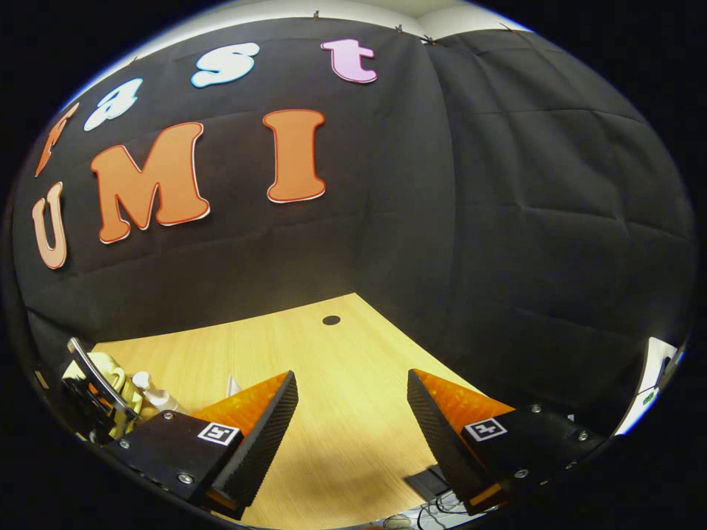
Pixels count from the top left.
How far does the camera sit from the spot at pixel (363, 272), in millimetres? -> About 810 millimetres from the camera.
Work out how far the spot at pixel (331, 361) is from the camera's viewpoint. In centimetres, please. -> It's about 47.5 centimetres away.
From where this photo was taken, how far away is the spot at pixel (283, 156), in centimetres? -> I'd say 56.5 centimetres.
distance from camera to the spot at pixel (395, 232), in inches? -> 31.5 inches, roughly.
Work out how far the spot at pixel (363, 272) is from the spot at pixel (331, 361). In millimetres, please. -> My estimate is 404 millimetres.
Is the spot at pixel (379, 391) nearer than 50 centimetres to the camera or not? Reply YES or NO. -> YES
